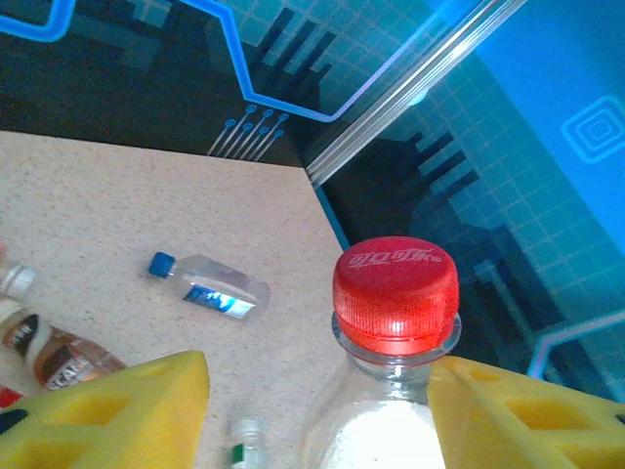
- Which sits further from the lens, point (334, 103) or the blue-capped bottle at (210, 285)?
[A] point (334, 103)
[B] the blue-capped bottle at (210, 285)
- A
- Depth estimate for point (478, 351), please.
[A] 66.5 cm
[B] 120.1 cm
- A
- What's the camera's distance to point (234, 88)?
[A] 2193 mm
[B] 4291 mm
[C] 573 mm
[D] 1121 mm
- C
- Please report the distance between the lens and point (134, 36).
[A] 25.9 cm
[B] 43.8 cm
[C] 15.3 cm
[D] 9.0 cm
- B
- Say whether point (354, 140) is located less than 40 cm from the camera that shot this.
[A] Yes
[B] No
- B
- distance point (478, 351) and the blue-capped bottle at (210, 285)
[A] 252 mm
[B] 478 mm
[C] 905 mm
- B
